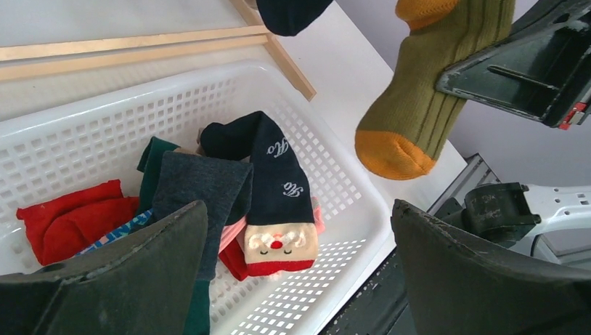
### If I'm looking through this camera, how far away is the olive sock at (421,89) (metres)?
Around 0.222 meters

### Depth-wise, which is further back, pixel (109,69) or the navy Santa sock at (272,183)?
Pixel (109,69)

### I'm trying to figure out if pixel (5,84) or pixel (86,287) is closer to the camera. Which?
Pixel (86,287)

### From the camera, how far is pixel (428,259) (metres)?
Around 0.103 meters

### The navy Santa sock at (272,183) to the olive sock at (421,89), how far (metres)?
Around 0.170 meters

